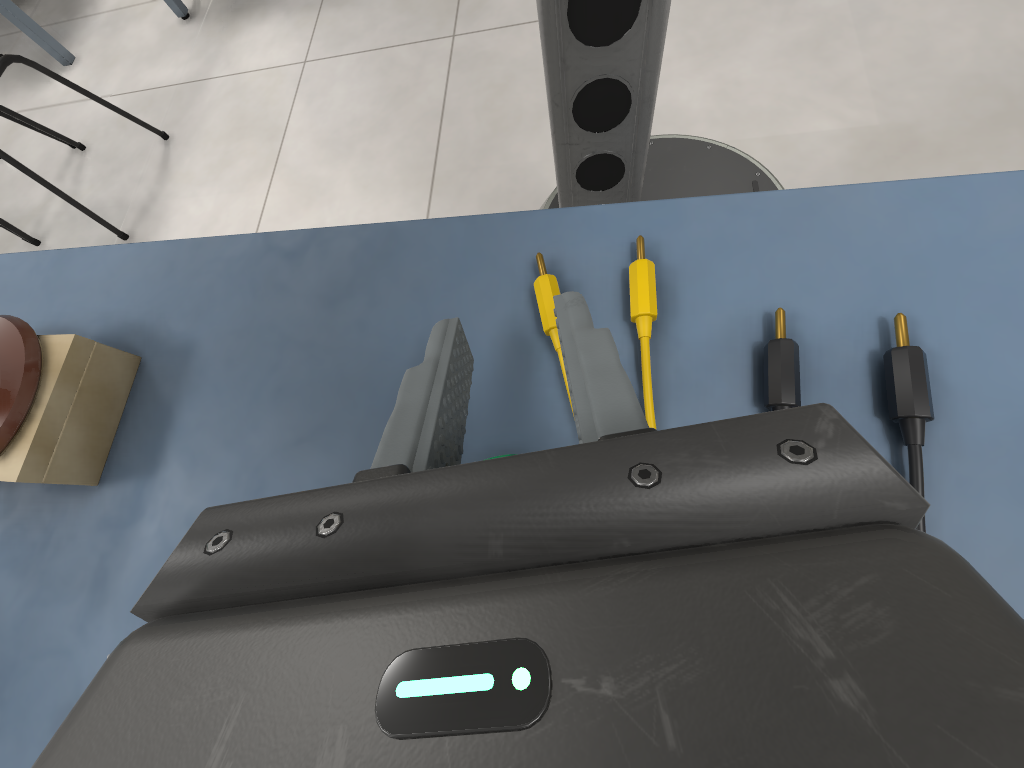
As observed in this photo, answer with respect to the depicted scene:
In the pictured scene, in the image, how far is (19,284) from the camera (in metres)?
0.30

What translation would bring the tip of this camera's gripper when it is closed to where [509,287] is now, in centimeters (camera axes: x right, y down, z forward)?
(-0.1, -3.2, 7.0)

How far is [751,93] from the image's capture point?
1132mm

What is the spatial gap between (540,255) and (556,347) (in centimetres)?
5.4

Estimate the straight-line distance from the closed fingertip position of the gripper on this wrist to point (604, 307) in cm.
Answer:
7.6

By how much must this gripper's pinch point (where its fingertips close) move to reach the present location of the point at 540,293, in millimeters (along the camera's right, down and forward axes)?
(15, -25, 52)

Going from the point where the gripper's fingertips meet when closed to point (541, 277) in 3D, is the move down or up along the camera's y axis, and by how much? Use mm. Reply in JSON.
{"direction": "up", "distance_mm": 34}

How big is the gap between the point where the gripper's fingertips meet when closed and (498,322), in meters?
0.07

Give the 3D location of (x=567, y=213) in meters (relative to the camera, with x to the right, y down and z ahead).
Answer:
(0.031, -0.096, 0.228)

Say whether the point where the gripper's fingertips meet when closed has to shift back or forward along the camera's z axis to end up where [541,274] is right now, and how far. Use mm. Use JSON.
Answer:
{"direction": "forward", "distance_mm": 59}

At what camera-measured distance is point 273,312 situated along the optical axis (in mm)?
247

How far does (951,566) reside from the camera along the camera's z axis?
41 millimetres

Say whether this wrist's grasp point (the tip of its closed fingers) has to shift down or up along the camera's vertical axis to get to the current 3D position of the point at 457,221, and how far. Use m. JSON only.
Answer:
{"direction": "up", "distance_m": 0.077}

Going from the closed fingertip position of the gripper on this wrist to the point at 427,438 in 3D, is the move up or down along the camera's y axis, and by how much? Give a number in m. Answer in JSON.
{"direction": "down", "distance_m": 0.034}

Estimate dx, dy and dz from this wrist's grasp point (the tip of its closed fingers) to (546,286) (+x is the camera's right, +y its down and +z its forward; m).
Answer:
(0.018, -0.028, 0.051)

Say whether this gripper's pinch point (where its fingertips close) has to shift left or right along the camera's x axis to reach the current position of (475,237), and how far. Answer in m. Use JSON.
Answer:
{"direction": "left", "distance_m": 0.021}

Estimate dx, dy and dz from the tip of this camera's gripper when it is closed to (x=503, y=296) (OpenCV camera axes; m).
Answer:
(-0.004, -0.027, 0.069)

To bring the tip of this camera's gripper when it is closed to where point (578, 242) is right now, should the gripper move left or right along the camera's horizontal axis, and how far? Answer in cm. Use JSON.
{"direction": "right", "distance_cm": 3.7}
